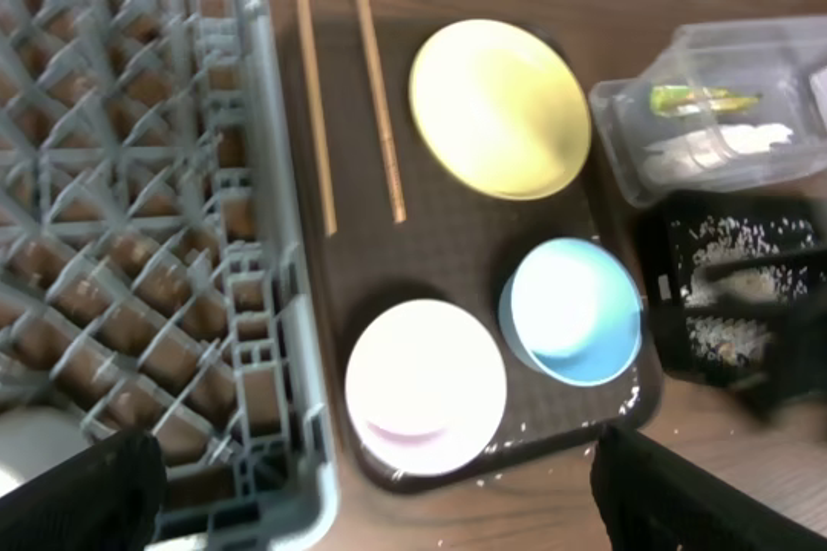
Describe the move, relative to the hand, that would put the fingertips at the chopstick seen at (383, 101). Answer in millimetres.
Right 10 mm, up 17 mm, forward 392 mm.
Is the light blue bowl seen at (590, 365) at a distance of less than 740 mm from the tips of the gripper fingers?
Yes.
